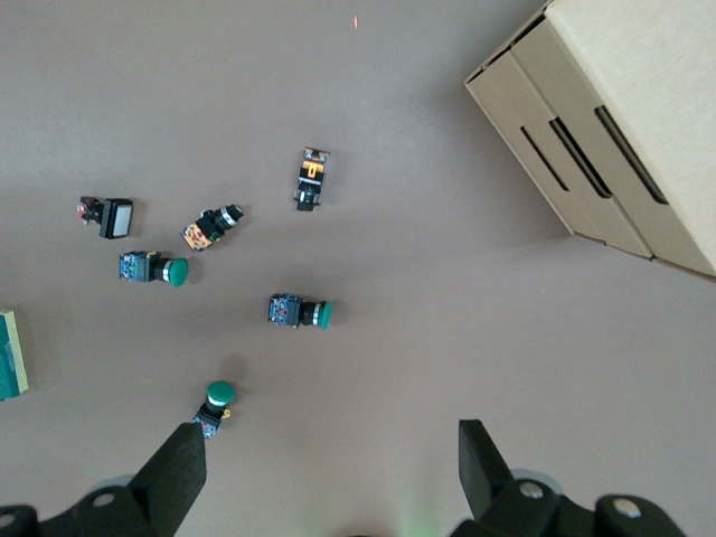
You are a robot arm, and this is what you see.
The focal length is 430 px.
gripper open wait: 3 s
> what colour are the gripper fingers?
The gripper fingers are black.
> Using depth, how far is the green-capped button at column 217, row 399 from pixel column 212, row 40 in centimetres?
Roughly 45.7 cm.
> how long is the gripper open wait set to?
3 s
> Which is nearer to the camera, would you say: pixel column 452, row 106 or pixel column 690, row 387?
Pixel column 452, row 106.
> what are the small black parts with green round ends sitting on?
on the grey surface
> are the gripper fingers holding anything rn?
no, they're empty
